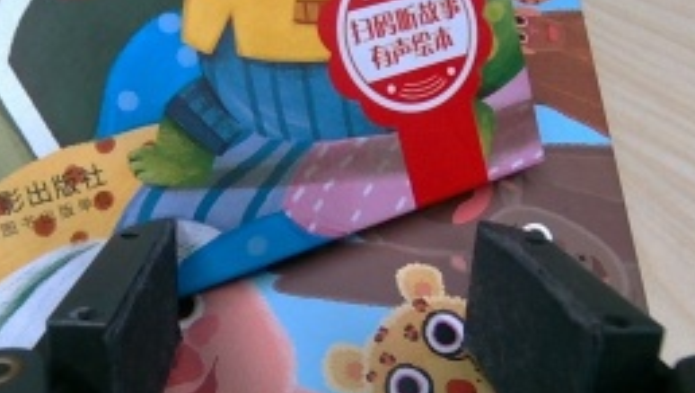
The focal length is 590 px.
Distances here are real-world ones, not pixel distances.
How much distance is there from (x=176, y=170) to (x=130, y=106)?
0.016 metres

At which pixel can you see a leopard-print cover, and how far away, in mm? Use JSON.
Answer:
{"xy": [329, 391], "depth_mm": 102}

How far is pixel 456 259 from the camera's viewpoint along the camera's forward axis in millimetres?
122

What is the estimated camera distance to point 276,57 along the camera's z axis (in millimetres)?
114

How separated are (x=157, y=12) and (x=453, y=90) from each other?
62 millimetres

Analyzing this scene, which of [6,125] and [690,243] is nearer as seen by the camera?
[6,125]

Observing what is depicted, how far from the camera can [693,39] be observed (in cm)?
22.0

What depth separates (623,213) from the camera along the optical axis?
0.441ft

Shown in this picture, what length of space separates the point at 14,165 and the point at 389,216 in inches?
2.79

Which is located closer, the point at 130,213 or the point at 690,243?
the point at 130,213

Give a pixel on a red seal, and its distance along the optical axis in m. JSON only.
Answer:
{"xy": [402, 39], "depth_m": 0.123}

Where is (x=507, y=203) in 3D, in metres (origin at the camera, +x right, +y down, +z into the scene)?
(0.034, 0.002, 0.132)

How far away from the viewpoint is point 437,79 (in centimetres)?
12.5

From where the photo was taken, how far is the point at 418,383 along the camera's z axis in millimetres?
105

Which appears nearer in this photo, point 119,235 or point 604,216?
point 119,235

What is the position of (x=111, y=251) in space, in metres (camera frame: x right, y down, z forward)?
(-0.033, 0.008, 0.079)

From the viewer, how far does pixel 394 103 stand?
0.401 feet

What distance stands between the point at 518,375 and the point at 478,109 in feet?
0.216

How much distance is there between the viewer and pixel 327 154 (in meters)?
0.118
